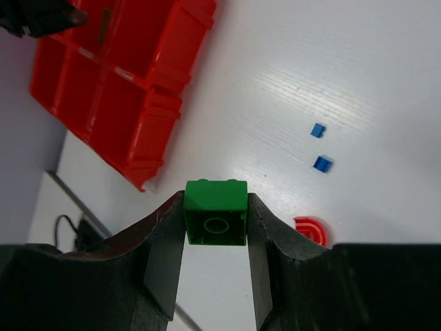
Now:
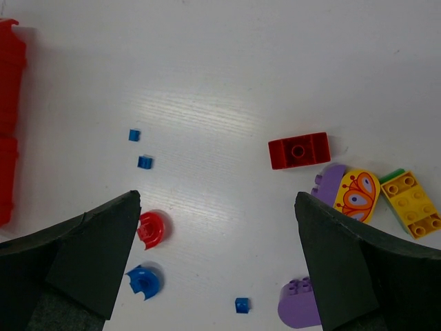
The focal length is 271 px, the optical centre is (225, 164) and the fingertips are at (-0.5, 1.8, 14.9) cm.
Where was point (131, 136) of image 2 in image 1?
[315, 131]
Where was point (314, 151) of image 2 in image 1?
out of view
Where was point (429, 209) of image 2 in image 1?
out of view
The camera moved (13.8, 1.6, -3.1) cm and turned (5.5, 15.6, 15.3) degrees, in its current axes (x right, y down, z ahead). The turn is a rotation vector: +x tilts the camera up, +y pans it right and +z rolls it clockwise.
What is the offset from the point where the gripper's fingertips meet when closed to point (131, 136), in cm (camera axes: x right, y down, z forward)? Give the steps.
In image 1: (315, 131)
Lens distortion: small
With the camera's turn undone = (315, 131) rotated by (-5.5, -15.6, -15.3) degrees = (231, 146)
Shift in x = 231 - 131 = 100 px
Pixels from centre = 231 - 225 = 6 px
Depth = (focal length * move right - pixels from centre * move ahead) / shift = (271 * 13.8 - 6 * (-3.1)) / 100 = (3739.8 - (-18.6)) / 100 = 3758.4 / 100 = 37.6 cm
Right of the camera = (x - centre x) * depth / focal length = (131 - 225) * 37.6 / 271 = -13.0 cm
Down from the camera = (y - centre y) * depth / focal length = (136 - 164) * 37.6 / 271 = -3.9 cm
From the fingertips = (right, down, depth) - fingertips = (-13.0, -3.9, 37.6) - (-0.5, 1.8, 14.9) = (-12.5, -5.7, 22.7) cm
If I closed now, would that point be between the fingertips? no
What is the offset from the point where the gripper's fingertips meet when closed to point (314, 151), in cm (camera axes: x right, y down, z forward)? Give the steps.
In image 1: out of view, so can't triangulate
Depth ~ 27.7 cm
Right of the camera = (x - centre x) * depth / focal length = (314 - 225) * 27.7 / 271 = 9.1 cm
Down from the camera = (y - centre y) * depth / focal length = (151 - 164) * 27.7 / 271 = -1.3 cm
From the fingertips = (right, down, depth) - fingertips = (9.1, -1.3, 27.7) - (-0.5, 1.8, 14.9) = (9.6, -3.1, 12.8) cm
If I closed now, would that point be between the fingertips? no
